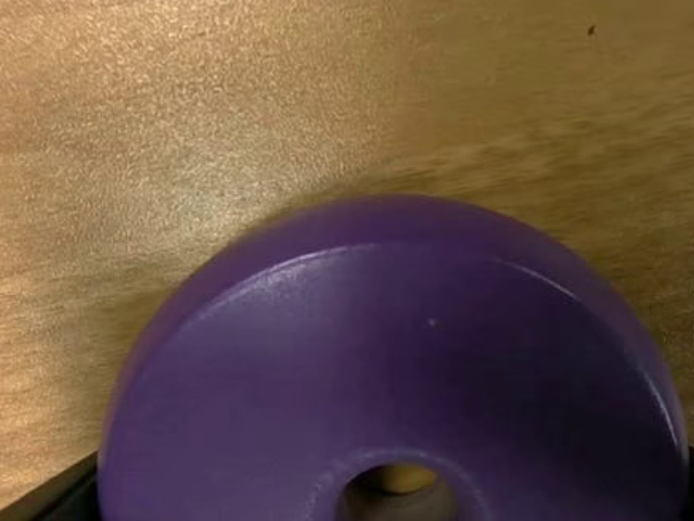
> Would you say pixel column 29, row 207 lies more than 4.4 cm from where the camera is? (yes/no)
Yes.
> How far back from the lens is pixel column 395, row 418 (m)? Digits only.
0.072
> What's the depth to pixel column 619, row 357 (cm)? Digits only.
6.9
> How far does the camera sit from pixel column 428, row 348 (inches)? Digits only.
2.7
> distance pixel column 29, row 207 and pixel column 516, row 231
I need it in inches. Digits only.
2.6
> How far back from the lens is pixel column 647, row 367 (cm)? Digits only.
7.0
